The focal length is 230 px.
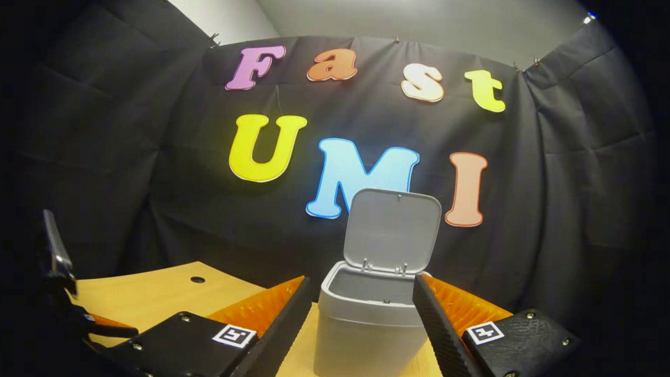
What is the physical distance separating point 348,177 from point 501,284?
29.19 inches

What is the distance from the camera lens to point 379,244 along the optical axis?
0.441 metres

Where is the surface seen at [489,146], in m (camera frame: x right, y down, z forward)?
(0.579, -0.180, 0.676)

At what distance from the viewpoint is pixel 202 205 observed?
0.758m

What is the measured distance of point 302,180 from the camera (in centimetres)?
72.5

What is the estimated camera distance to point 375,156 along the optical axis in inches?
27.91

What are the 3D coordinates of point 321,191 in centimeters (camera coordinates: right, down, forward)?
(-4.4, 1.3, 70.0)

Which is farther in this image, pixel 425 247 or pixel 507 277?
pixel 507 277

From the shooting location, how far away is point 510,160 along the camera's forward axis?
25.68 inches

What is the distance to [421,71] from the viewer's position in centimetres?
75.8

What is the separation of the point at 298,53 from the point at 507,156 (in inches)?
40.79

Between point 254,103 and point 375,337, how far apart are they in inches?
36.03

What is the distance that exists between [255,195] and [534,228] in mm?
1057

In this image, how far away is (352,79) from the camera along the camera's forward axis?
78.0cm

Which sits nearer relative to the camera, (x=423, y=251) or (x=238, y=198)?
(x=423, y=251)

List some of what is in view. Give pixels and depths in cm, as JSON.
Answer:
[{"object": "bin", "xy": [369, 331], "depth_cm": 24.3}]

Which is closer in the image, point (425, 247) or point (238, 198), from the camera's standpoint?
point (425, 247)

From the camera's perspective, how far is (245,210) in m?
0.737
